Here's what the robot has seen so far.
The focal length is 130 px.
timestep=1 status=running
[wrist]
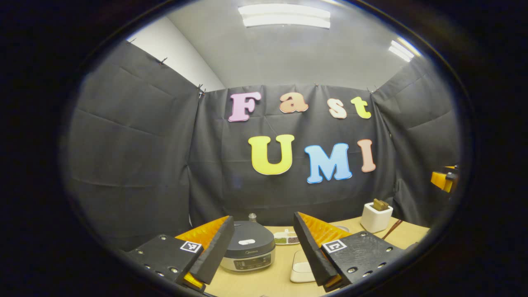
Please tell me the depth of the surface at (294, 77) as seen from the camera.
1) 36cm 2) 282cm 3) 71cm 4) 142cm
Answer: 2)
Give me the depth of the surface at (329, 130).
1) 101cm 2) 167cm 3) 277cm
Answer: 1)
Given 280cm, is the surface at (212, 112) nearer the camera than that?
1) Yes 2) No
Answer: 1)
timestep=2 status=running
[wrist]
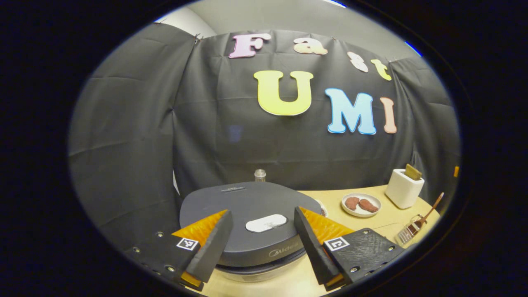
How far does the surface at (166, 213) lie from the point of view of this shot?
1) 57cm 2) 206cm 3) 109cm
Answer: 1)
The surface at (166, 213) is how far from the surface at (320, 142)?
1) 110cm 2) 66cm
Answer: 1)
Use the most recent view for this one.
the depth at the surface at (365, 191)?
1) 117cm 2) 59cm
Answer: 2)
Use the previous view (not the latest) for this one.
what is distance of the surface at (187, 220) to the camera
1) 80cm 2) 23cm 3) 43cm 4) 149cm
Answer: 1)
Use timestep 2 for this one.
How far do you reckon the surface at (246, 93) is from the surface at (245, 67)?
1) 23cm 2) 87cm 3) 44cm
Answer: 1)
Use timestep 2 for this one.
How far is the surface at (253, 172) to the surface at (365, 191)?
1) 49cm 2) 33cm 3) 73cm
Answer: 3)
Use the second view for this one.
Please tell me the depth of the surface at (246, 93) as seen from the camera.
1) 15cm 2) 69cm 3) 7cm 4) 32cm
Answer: 2)
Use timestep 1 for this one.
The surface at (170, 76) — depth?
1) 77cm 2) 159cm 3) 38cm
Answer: 1)
